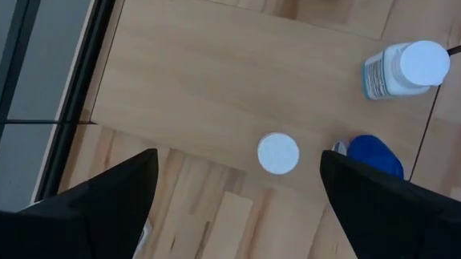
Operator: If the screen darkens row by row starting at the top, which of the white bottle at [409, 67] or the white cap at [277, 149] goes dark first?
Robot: the white bottle
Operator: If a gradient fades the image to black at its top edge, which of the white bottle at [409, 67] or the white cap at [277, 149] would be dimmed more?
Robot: the white bottle
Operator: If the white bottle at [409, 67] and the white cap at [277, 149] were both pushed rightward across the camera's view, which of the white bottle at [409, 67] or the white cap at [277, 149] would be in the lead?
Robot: the white bottle
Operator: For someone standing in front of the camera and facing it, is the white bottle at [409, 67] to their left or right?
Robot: left
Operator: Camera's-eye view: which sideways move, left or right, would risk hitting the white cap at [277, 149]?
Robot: right
